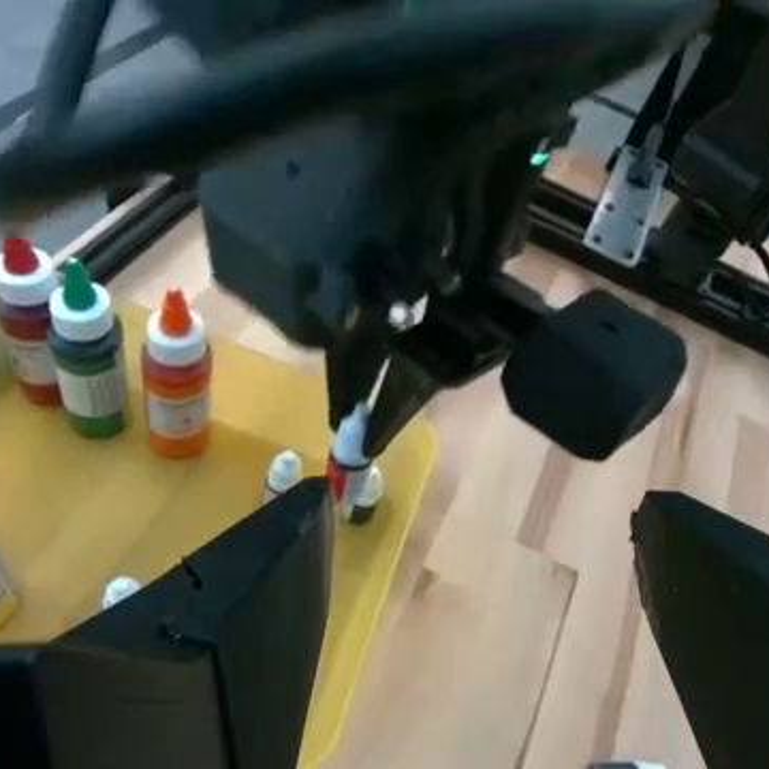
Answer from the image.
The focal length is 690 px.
If the orange bottle at [178, 355] were dragged vertically to the bottom of the photo, would the bottom-left quarter contain it? -> yes
If this photo were mirrored horizontally, on which side of the gripper would the orange bottle at [178, 355] appear, left or right? -> right
